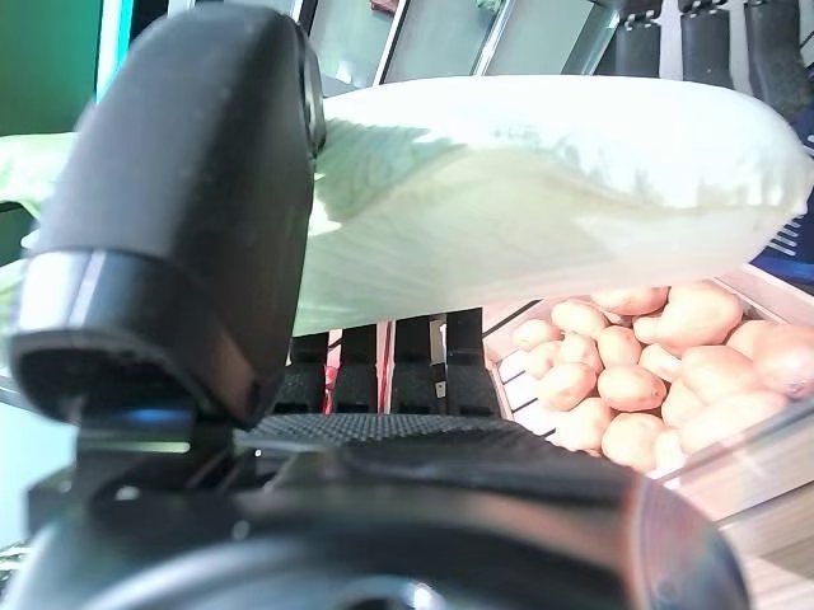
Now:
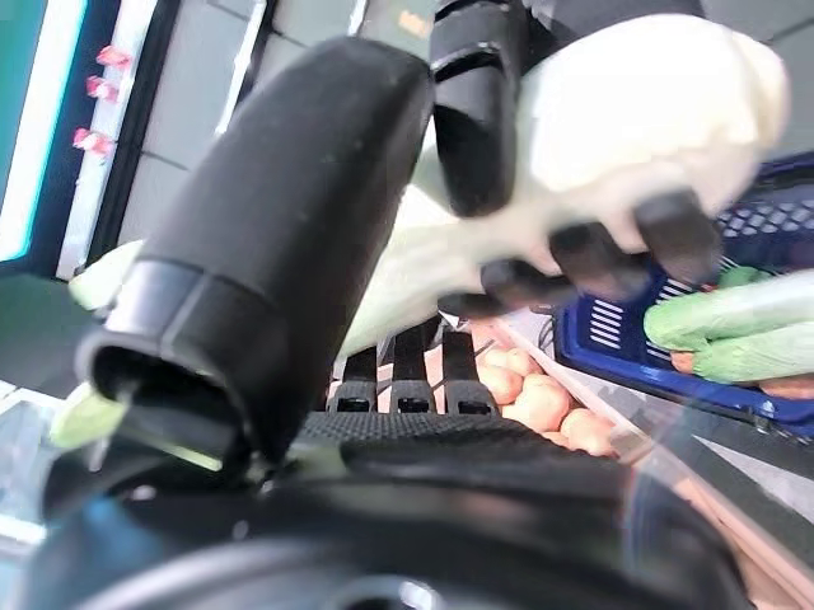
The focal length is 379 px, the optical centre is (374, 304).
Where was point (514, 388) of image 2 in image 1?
[655, 303]
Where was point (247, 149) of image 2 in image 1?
moved
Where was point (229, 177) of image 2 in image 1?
moved
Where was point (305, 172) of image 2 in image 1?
moved
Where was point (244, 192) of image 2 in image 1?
moved
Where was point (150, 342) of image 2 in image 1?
moved
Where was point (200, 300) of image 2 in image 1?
moved
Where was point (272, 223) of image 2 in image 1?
moved
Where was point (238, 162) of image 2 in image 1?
moved
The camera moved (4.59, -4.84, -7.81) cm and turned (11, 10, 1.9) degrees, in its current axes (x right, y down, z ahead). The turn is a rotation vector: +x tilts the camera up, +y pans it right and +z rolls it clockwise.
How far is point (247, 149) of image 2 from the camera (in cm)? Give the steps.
Match in image 1: it moved, so can't triangulate
Depth ~ 6.4 cm
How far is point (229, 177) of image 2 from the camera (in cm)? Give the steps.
Match in image 1: it moved, so can't triangulate
Depth ~ 6.0 cm
